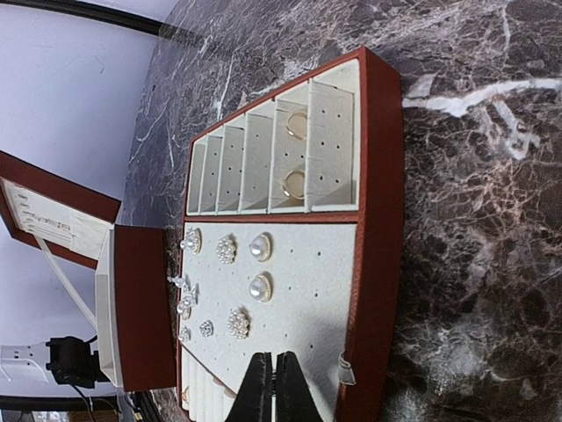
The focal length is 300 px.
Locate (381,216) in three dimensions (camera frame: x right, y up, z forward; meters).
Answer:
(0.034, -0.002, 0.091)

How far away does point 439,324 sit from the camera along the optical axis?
0.272 feet

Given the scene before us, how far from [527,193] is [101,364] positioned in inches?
20.83

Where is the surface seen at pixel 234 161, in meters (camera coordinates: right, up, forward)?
(-0.022, 0.028, 0.168)

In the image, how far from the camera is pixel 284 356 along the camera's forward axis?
0.286 ft

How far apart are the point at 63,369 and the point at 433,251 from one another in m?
0.55

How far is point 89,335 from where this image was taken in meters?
0.62

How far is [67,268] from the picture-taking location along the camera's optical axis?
584 millimetres

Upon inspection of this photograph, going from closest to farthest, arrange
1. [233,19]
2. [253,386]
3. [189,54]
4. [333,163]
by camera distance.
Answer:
[253,386] < [333,163] < [233,19] < [189,54]

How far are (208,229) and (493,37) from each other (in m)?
0.17

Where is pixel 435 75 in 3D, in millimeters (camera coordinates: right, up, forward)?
(60, 50, 91)

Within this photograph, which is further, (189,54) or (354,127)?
(189,54)

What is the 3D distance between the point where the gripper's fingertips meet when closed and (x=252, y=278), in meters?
0.04

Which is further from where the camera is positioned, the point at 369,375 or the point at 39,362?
the point at 39,362

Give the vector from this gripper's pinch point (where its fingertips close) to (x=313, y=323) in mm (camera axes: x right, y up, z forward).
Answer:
(14, 14, 4)

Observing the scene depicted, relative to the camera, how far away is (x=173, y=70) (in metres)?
0.40

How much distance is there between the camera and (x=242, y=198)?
0.15 m

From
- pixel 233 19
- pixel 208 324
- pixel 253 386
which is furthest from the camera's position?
pixel 233 19

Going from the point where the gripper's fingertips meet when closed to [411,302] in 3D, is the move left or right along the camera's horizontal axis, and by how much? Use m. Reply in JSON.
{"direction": "right", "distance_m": 0.047}

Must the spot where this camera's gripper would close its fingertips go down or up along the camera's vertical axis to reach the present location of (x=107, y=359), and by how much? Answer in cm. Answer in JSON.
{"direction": "down", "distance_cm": 18.1}

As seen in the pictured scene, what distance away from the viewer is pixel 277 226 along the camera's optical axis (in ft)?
0.39

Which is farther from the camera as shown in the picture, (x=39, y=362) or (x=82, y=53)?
(x=82, y=53)

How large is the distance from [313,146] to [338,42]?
6.7 centimetres

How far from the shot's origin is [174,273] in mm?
283

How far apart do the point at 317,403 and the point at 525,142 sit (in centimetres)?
10.8

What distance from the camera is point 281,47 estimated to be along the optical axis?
173 mm

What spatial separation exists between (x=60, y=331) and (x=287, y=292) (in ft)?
2.49
